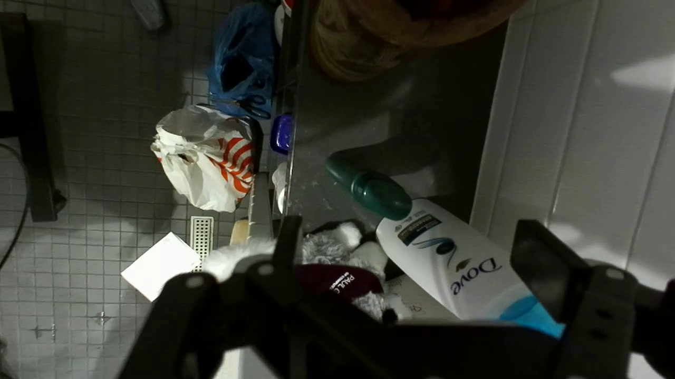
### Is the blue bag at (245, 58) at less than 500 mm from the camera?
no

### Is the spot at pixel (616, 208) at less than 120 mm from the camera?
no

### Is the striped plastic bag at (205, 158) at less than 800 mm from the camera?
no

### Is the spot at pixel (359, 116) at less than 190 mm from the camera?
no

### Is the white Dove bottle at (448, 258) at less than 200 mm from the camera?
no

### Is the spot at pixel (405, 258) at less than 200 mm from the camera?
no

